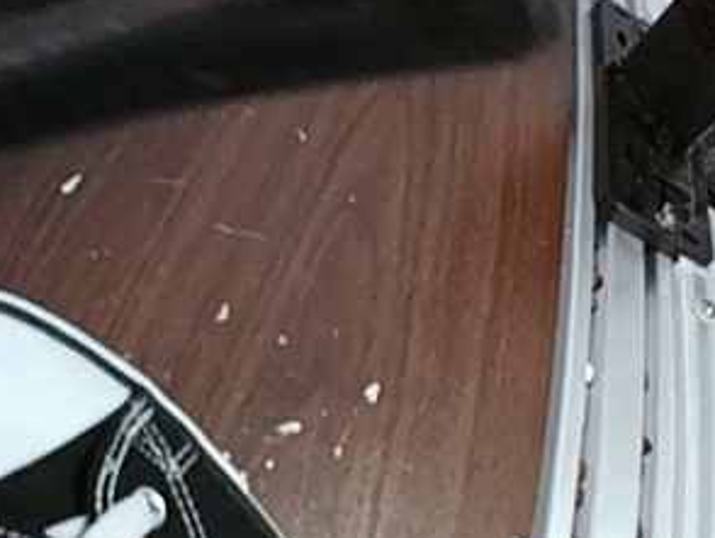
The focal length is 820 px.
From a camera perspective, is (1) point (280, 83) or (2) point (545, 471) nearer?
(1) point (280, 83)

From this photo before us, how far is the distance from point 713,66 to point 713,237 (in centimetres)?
8.6

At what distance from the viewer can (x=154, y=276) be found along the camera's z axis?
0.245m

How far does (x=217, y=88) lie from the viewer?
0.284 feet

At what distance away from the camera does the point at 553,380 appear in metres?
0.299

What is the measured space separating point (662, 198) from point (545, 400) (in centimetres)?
14.5

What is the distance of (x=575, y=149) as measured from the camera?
0.390 meters

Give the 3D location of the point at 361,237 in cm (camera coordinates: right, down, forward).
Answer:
(0.1, -1.1, 29.3)

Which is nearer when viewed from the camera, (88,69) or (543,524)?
(88,69)

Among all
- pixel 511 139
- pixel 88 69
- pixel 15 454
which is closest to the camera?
pixel 88 69

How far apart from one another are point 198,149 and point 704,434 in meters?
0.231

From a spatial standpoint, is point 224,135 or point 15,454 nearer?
point 15,454

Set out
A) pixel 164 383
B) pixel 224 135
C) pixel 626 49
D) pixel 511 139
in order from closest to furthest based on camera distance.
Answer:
pixel 164 383
pixel 224 135
pixel 511 139
pixel 626 49

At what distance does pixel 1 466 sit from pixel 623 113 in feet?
1.159

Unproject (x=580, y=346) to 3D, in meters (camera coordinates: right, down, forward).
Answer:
(0.088, 0.030, 0.314)

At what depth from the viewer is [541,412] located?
287 millimetres

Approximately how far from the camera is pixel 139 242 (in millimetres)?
250

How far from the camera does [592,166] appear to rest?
390 mm

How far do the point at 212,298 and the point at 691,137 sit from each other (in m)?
0.279

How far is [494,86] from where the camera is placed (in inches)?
15.39

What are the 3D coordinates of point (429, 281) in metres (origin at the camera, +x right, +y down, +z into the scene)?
(0.026, 0.004, 0.297)

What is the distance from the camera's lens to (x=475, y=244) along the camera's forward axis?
1.048 feet

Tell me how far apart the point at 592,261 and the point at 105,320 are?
0.212 metres
